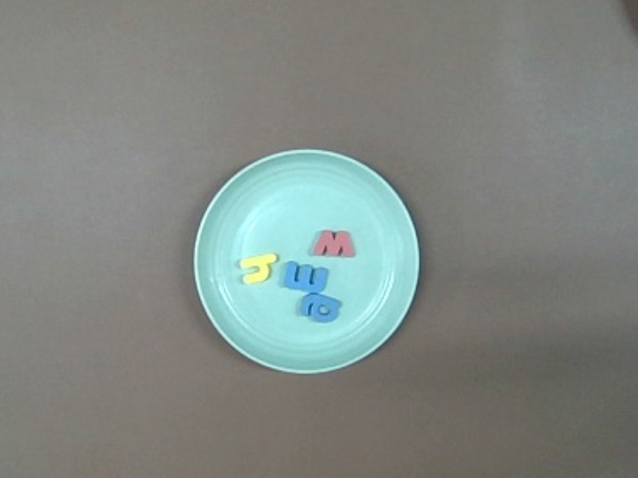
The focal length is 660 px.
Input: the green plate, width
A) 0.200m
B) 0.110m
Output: A)
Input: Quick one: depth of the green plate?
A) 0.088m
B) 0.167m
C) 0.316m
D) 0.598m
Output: D)
